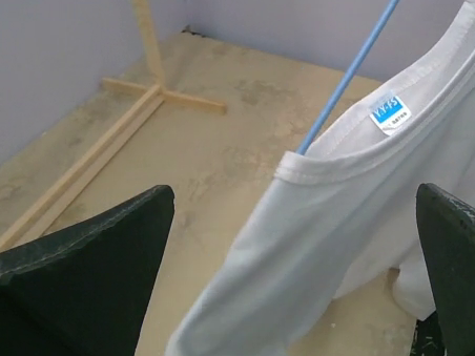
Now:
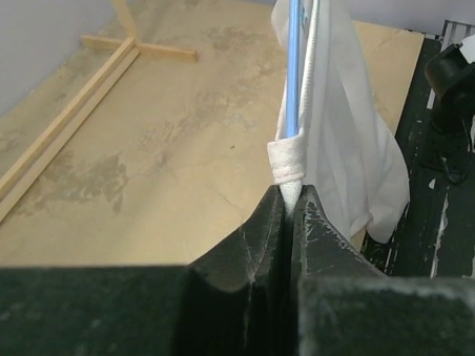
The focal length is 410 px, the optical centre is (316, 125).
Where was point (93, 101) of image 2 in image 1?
[111, 149]
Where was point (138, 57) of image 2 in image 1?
[161, 105]
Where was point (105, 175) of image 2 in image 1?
hidden
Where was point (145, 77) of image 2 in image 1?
[169, 127]
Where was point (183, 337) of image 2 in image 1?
on the gripper
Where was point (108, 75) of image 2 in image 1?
[130, 122]
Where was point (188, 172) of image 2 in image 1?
[215, 238]
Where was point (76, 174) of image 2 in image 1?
hidden
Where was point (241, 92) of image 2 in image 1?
[272, 151]
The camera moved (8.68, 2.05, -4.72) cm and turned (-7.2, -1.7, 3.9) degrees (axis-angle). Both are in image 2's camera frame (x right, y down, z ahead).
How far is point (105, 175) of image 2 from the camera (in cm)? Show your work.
Match in image 1: hidden, so can't triangulate
Depth by eye ≈ 66.4 cm
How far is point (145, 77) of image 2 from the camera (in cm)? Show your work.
Match in image 1: (169, 127)
Lens distortion: small
Without the rotation = (169, 127) rotated by (7.2, 1.7, -3.9) degrees = (181, 85)
Parallax in x = 181 − 145 = 36 px
Pixels from centre = 181 − 316 = -135 px
Depth = (focal length × move right − pixels from centre × move ahead) / parallax = (410 × 8.68 − (-135) × (-4.72)) / 36 = (3558.8 − 637.2) / 36 = 2921.6 / 36 = 81.2 cm
